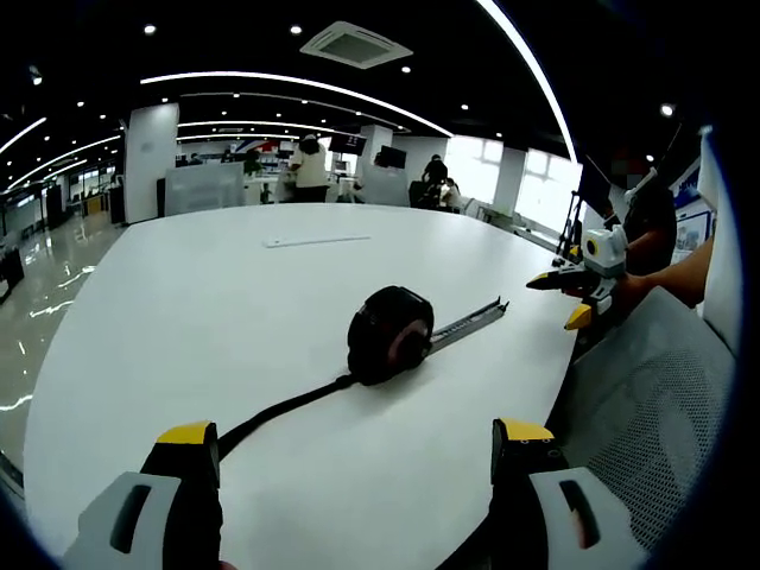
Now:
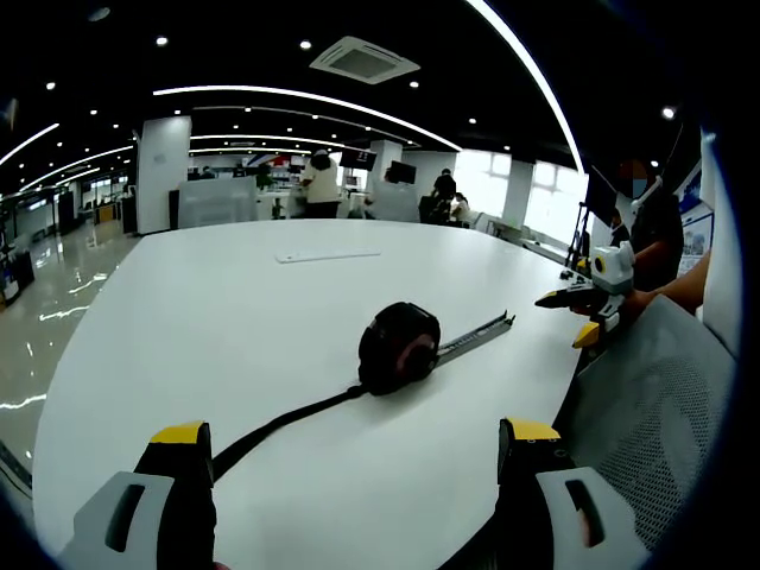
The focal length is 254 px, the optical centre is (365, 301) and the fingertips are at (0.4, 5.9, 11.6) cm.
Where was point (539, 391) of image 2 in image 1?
[534, 378]
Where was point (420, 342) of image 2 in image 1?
[413, 328]
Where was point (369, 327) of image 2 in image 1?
[359, 312]
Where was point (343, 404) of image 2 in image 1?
[333, 395]
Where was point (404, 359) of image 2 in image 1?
[396, 346]
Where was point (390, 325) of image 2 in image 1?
[381, 311]
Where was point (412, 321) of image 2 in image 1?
[405, 306]
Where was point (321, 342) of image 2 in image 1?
[309, 329]
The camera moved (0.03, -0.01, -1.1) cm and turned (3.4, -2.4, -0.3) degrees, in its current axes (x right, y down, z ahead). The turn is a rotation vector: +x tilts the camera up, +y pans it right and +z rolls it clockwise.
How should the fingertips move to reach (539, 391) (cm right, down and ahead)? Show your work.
In image 1: (534, 378)
Lens distortion: too large to triangulate
Depth ≈ 25.7 cm
Right of the camera ≈ 22.6 cm
Down from the camera ≈ 11.7 cm
Offset = (right, down, depth) - fingertips = (22.6, 11.7, 25.7) - (0.4, 5.9, 11.6) = (22.2, 5.8, 14.1) cm
Would the fingertips close on that exact spot? no
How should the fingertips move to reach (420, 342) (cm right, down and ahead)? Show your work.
In image 1: (413, 328)
Lens distortion: small
Without the rotation = (413, 328) rotated by (-3.4, 2.4, 0.3) degrees = (424, 344)
Parallax in x = 424 - 420 = 4 px, too small to triangulate
Depth ≈ 22.7 cm
Right of the camera ≈ 5.0 cm
Down from the camera ≈ 3.8 cm
Offset = (right, down, depth) - fingertips = (5.0, 3.8, 22.7) - (0.4, 5.9, 11.6) = (4.6, -2.1, 11.1) cm
Would the fingertips close on that exact spot? no
